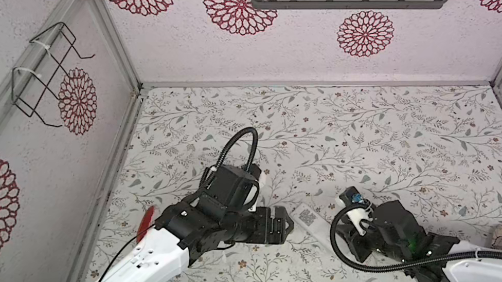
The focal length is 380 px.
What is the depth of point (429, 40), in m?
1.17
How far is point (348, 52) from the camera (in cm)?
120.1
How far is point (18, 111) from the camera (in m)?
0.71
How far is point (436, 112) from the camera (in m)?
1.17
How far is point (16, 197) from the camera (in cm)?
76.4
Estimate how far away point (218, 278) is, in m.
0.85
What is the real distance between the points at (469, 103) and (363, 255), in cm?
66.8
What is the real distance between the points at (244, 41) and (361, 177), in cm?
53.2
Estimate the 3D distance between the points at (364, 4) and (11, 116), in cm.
78.5
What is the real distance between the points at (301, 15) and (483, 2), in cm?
50.9
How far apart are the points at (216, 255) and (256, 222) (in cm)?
24.9
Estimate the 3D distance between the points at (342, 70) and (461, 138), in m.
0.42
